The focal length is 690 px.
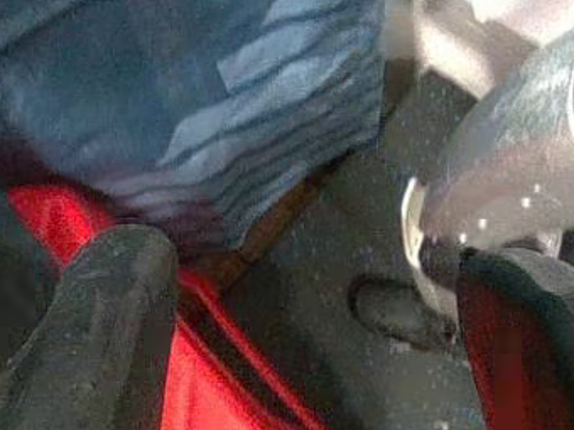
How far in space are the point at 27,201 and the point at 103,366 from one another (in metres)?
0.360

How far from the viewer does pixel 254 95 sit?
1.854 ft

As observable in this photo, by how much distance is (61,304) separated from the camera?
7.5 cm

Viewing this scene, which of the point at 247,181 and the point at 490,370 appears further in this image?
the point at 247,181

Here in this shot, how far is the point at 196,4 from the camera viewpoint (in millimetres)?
415

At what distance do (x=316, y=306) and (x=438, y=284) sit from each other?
389 millimetres

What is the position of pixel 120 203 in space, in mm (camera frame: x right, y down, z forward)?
(-120, -9, 493)

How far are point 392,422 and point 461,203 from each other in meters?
0.465

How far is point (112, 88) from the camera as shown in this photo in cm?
39.8

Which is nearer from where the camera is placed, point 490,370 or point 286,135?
point 490,370

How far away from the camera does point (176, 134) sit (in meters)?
0.488

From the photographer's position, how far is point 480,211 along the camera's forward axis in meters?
0.415

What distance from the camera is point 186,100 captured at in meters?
0.473

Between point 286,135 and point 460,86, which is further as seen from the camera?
point 460,86

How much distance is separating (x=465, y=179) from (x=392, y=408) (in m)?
0.486

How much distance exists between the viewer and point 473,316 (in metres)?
0.103

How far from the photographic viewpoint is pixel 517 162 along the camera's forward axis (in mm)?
347

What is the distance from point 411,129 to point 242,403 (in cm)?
63.0

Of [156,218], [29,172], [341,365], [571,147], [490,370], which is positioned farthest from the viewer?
[341,365]

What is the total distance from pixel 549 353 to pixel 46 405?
0.170 ft

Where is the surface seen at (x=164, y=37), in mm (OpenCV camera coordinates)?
(-74, -106, 408)

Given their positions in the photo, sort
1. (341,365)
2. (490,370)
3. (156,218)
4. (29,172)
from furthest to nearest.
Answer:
(341,365) > (156,218) > (29,172) > (490,370)

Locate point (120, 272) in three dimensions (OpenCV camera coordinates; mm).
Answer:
(-20, 7, 81)
